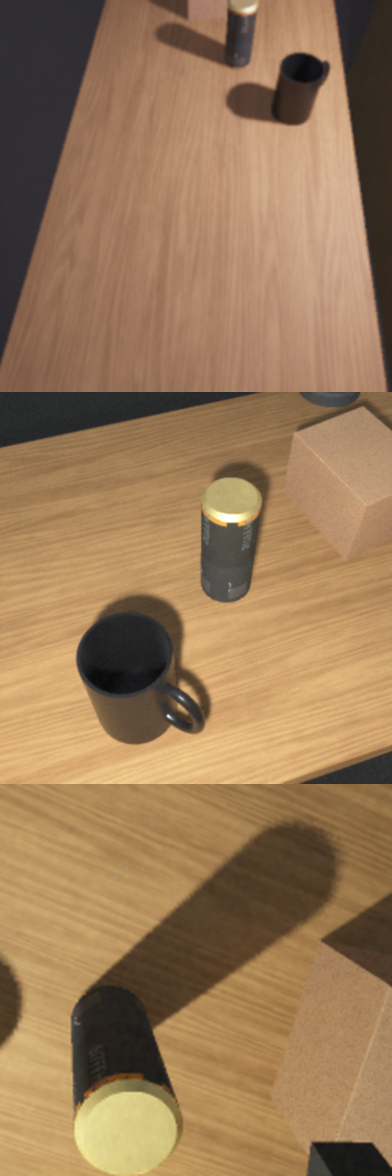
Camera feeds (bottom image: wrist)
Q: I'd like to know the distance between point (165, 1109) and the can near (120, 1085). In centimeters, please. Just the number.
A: 2.5
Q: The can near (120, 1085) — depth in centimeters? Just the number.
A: 27.4
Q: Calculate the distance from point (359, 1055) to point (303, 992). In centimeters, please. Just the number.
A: 8.3
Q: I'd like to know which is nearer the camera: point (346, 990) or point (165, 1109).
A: point (165, 1109)
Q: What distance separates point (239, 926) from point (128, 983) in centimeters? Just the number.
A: 8.6
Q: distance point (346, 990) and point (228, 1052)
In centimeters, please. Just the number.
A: 10.0
